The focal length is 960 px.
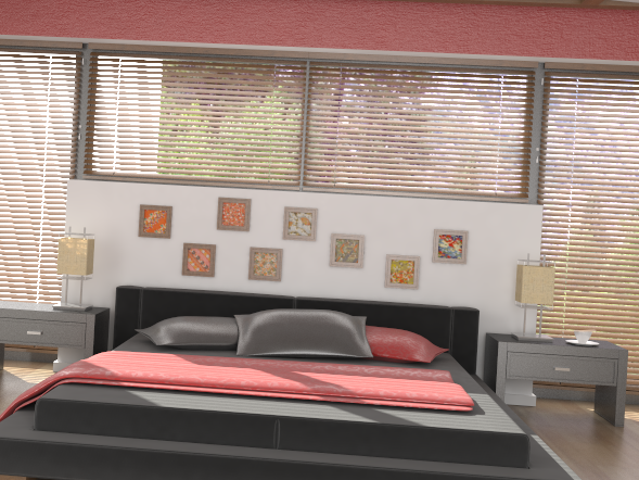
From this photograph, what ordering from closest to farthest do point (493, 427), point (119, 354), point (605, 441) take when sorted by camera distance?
point (493, 427) < point (119, 354) < point (605, 441)

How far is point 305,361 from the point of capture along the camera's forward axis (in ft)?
16.4

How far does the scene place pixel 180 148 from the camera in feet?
20.2

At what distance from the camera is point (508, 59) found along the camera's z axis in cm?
608

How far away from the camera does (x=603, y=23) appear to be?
596 centimetres

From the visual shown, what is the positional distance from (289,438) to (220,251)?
2428 mm

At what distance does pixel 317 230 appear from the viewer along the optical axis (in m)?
5.89

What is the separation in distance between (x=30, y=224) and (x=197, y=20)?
1.71 m

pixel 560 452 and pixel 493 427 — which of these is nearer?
pixel 493 427

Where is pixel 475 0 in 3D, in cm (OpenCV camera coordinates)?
(90, -139, 566)

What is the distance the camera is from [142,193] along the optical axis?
19.3 feet

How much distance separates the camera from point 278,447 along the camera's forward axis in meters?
3.61

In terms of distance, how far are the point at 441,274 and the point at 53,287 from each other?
97.7 inches

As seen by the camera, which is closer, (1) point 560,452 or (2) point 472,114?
(1) point 560,452

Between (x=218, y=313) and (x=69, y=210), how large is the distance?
115 cm

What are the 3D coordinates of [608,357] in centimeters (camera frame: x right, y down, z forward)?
(158, 64, 546)

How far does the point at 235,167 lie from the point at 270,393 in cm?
251

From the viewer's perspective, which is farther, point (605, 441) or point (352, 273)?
point (352, 273)

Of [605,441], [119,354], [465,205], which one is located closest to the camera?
[119,354]

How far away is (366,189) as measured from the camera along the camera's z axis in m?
6.19

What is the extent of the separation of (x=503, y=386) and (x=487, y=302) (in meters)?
0.61

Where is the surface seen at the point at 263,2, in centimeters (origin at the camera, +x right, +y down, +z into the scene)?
(-35, -148, 595)

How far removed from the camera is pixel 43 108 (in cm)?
620
